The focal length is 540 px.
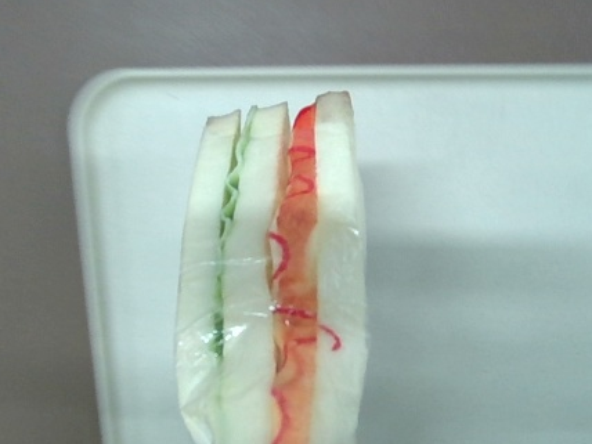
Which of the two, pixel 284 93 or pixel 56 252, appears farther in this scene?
pixel 56 252

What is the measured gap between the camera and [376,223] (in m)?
0.301

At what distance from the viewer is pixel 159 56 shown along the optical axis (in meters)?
0.297

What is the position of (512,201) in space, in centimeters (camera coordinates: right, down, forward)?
(12.1, -1.1, 29.6)

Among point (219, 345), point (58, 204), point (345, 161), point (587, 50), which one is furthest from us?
point (58, 204)

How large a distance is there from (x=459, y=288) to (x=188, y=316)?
21.4cm

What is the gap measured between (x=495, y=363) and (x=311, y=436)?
0.233 m

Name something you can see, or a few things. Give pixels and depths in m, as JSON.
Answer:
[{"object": "sandwich", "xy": [275, 335], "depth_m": 0.123}]

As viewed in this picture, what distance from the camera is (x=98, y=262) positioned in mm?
315

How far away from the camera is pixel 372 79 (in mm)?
291

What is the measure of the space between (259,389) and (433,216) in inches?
8.09

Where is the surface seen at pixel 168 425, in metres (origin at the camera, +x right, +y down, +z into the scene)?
(-0.080, 0.127, 0.329)

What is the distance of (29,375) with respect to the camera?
332 mm

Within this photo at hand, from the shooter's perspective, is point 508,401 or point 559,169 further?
point 508,401

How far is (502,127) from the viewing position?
290 mm

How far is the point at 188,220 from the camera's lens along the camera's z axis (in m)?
0.144

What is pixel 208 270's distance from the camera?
5.27 inches

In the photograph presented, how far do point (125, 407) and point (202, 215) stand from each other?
0.233 metres
